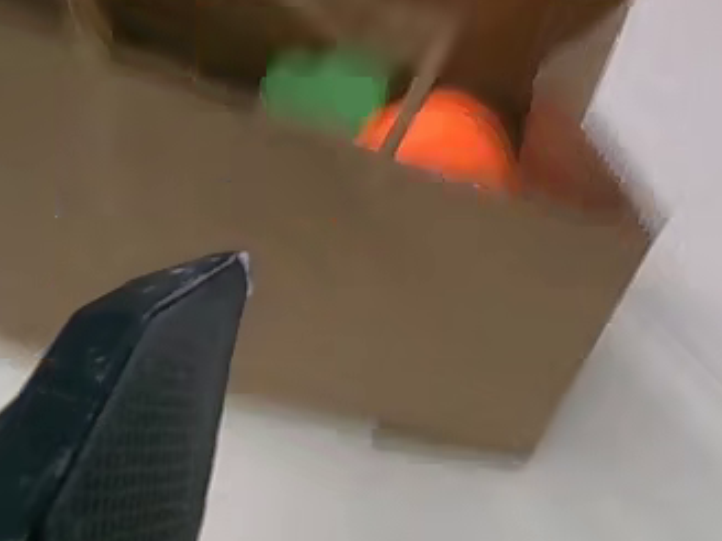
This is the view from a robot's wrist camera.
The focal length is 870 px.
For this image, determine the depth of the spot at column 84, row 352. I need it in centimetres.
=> 7.6 centimetres.
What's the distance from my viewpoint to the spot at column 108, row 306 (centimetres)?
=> 8.2 centimetres.
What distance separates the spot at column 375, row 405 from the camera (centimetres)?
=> 27.9 centimetres.
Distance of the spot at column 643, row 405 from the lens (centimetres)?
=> 30.2 centimetres.
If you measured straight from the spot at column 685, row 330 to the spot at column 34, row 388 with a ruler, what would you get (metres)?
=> 0.288 metres.
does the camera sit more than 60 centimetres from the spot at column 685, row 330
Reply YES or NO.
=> NO.
